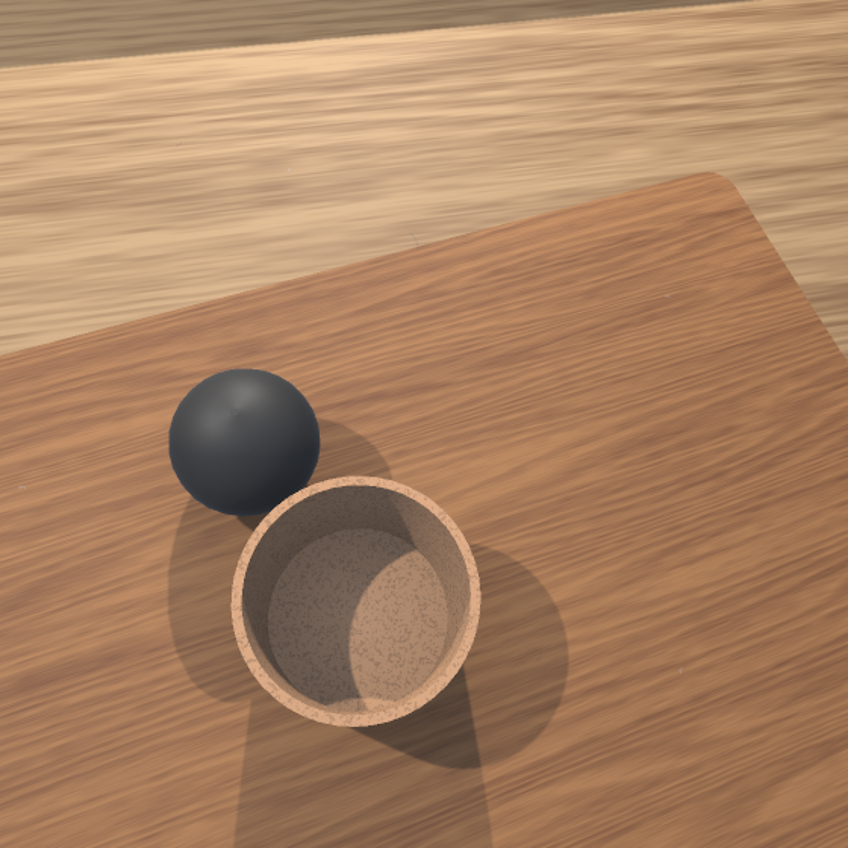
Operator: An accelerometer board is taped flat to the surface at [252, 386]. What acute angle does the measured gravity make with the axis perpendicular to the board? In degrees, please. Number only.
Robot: 27
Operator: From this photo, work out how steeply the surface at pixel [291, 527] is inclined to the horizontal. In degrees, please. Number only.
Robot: 86
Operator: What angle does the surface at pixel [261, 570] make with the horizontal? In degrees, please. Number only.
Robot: 86
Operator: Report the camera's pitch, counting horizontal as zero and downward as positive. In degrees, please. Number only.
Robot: 66
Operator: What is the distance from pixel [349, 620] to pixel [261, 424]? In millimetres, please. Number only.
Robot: 98
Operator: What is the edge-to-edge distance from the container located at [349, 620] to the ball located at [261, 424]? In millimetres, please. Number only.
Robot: 9
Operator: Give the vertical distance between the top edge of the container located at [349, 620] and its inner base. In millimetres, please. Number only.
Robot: 53
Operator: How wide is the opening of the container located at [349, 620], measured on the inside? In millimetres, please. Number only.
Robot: 88
